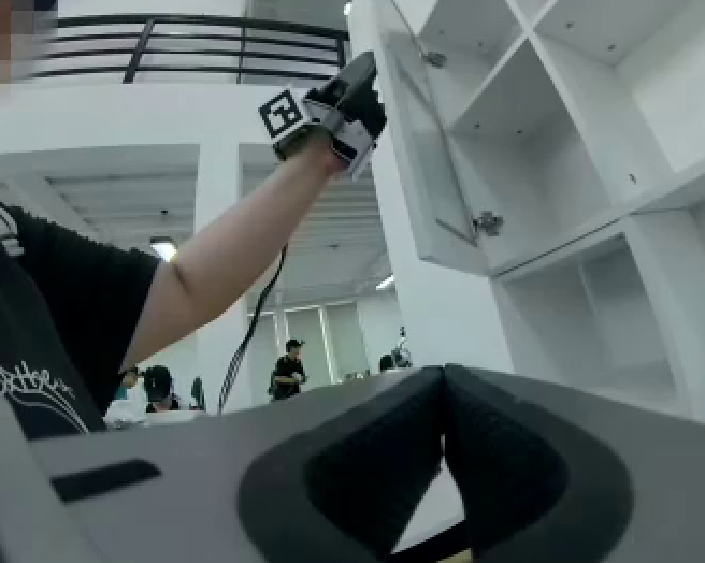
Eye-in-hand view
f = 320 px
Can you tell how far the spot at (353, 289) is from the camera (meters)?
5.837 m
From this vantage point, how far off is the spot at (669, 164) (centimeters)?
34.1 cm
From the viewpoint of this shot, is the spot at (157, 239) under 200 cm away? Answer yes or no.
no
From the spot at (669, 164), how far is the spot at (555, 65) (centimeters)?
27.5 cm
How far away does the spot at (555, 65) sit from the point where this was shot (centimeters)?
31.4 cm
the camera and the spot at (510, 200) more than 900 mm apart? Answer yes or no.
no
